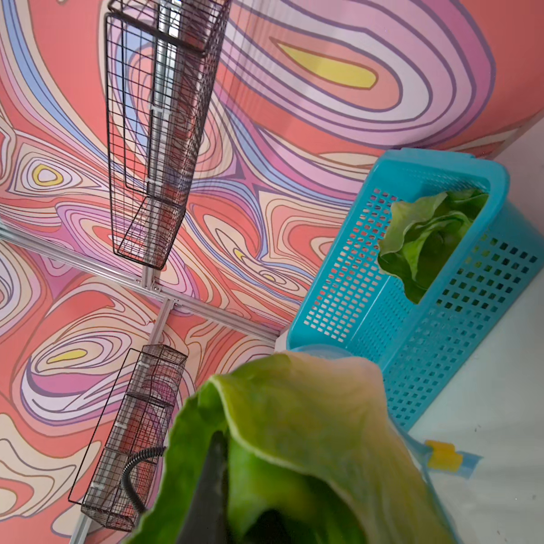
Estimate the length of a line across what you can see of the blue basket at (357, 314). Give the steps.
Real span ~ 24.6 cm
Opposite edges: (344, 221), (493, 326)
Span in the image = sqrt((493 - 344)**2 + (326 - 221)**2) = 182 px
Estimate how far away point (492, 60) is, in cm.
35.6
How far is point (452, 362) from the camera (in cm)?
33.1
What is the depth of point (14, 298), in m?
0.88
